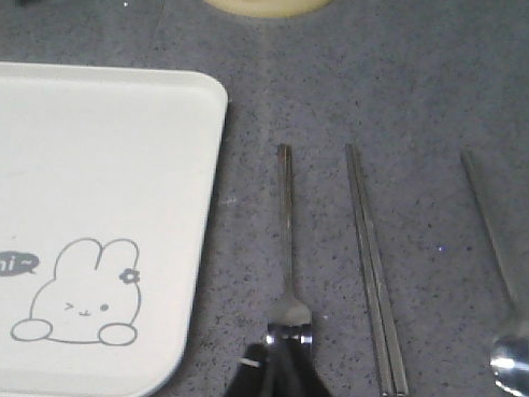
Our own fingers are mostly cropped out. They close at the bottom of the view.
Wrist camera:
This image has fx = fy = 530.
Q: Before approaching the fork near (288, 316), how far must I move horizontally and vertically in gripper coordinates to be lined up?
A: Right: 0.9 centimetres, down: 7.2 centimetres.
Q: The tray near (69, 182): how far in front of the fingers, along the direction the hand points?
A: 25.0 centimetres.
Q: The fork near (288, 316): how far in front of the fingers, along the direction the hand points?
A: 15.9 centimetres.
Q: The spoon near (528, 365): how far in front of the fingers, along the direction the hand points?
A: 14.0 centimetres.
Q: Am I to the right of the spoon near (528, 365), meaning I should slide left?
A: No.
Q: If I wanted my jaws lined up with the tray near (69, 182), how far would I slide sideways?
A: Left: 13.7 centimetres.
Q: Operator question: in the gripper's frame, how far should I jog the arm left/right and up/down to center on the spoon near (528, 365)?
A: Right: 13.3 centimetres, down: 8.9 centimetres.
